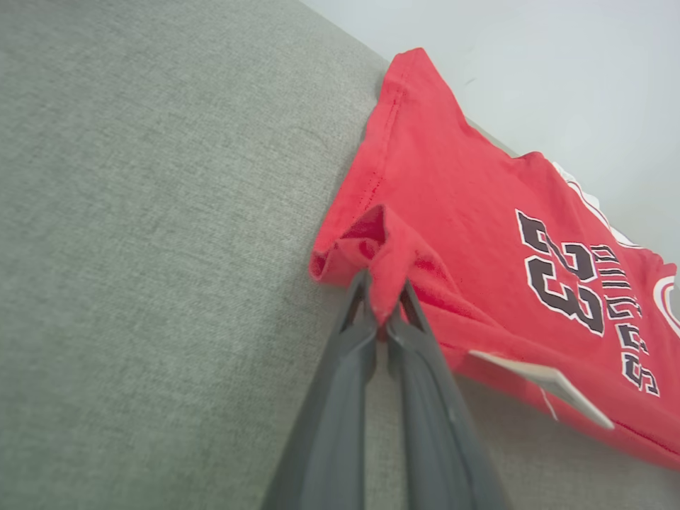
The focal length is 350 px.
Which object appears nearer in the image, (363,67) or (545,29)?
(363,67)

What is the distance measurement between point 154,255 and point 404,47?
1.772ft

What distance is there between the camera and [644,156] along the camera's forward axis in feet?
1.949

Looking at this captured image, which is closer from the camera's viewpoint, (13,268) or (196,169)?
(13,268)

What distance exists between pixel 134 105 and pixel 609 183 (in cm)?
79.3

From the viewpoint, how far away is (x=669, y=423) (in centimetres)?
15.8

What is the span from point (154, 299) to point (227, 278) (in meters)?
0.025

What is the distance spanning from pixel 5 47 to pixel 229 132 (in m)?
0.089

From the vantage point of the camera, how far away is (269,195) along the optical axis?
160mm

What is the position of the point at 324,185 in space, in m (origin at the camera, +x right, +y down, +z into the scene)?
(-0.008, -0.036, 0.179)

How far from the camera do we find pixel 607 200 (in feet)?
2.177

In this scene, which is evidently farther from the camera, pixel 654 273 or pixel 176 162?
pixel 654 273

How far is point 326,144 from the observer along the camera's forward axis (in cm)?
19.8

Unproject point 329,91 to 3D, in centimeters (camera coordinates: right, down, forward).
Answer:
(-0.6, -10.9, 23.4)

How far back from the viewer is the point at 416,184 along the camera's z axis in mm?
220

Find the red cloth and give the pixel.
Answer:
(382,283)

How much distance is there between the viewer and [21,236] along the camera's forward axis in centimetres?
11.1

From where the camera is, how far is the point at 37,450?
0.088m
